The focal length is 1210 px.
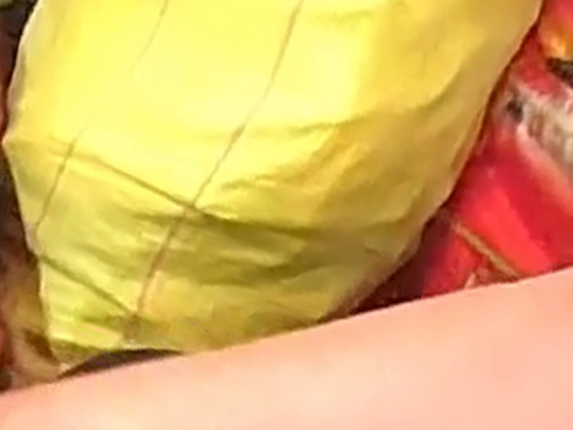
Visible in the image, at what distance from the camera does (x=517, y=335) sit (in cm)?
35.8

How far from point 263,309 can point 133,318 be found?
74 millimetres

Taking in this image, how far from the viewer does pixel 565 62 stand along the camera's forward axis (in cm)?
60.9

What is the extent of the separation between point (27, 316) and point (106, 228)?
0.203 ft

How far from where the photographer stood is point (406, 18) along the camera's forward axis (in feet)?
1.78

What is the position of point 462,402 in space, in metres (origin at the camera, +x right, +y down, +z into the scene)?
(0.048, 0.051, 0.340)

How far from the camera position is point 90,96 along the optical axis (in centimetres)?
57.7

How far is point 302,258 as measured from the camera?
0.60m

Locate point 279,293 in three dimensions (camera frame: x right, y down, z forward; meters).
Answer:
(-0.004, 0.040, 0.624)

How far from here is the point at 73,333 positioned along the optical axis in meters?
0.60

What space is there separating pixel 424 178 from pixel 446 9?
10.1 centimetres

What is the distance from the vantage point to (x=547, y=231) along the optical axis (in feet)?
2.08

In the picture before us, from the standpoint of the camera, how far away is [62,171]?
0.59m

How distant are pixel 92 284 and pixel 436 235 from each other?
0.636 ft

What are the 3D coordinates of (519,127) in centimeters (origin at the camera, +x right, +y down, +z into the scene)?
(11.9, -4.5, 64.0)

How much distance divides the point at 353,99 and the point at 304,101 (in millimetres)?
23

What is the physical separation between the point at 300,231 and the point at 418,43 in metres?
0.10

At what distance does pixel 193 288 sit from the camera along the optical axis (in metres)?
0.60
